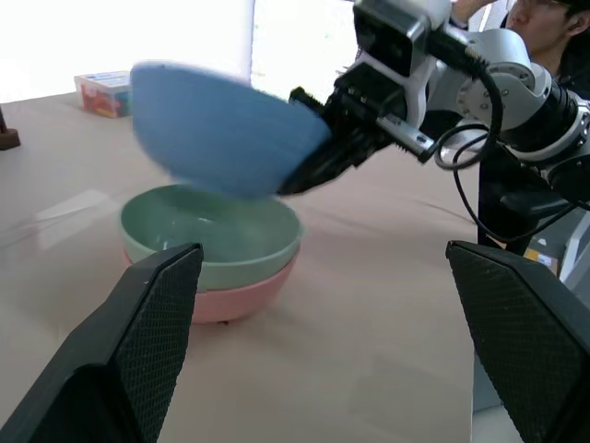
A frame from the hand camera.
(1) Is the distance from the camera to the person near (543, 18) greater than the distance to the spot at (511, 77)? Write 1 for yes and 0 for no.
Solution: 1
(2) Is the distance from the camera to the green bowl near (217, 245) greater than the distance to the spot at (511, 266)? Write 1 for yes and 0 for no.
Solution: 1
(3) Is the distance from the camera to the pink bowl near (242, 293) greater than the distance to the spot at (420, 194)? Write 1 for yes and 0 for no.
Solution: 0
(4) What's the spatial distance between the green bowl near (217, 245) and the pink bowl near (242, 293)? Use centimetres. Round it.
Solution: Approximately 10 cm.
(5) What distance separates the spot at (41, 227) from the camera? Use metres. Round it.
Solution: Approximately 0.35 m.
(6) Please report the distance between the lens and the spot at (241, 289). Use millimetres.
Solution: Approximately 235 mm.
